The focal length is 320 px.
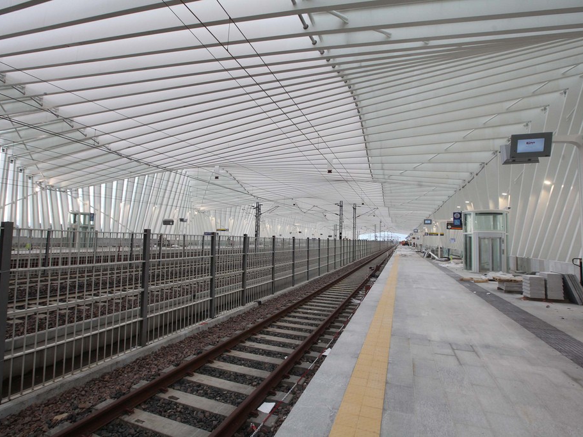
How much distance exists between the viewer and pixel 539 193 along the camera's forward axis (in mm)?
16711

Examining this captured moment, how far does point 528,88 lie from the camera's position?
16.3 meters

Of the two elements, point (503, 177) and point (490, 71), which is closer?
point (490, 71)

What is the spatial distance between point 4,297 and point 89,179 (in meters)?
33.7

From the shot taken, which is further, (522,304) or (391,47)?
(391,47)

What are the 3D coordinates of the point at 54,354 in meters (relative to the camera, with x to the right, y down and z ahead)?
(-2.97, 1.71, 4.02)

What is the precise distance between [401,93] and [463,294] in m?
10.7

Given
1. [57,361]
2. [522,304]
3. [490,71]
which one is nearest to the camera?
[57,361]

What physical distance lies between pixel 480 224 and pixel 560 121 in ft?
19.7

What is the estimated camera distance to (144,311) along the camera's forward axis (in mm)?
5451

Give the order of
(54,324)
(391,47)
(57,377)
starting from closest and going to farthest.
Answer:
(57,377)
(54,324)
(391,47)

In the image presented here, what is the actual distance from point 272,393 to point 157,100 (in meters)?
15.7

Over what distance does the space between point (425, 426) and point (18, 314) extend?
458 centimetres

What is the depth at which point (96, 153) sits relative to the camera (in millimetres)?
25370

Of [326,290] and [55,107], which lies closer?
[326,290]

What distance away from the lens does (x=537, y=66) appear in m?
14.1

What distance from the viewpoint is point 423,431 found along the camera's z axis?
9.58ft

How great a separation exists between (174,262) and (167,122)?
1606 cm

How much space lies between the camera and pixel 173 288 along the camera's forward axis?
6.32 metres

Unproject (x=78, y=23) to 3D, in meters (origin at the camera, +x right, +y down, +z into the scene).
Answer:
(-6.46, -5.91, 9.73)

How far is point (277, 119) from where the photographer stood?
64.4ft

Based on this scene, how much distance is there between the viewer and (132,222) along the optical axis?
3852 centimetres

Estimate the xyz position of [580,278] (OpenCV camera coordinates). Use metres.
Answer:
(7.83, 1.62, 8.80)
